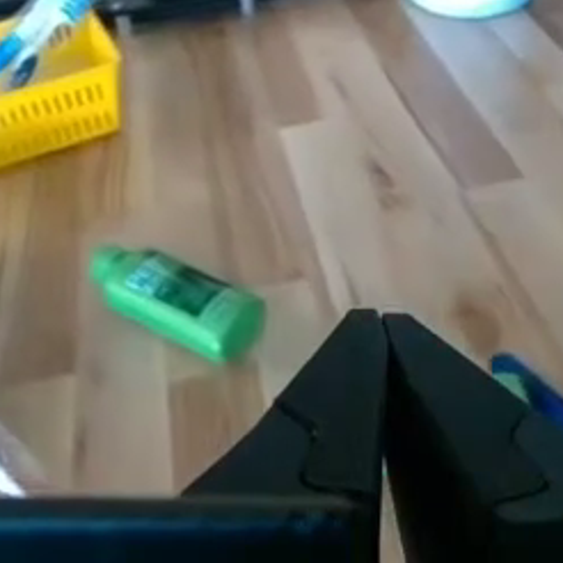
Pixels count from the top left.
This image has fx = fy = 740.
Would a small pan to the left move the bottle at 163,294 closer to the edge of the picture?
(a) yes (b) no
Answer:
(b) no
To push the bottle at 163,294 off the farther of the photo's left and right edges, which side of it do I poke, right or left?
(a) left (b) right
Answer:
(a) left
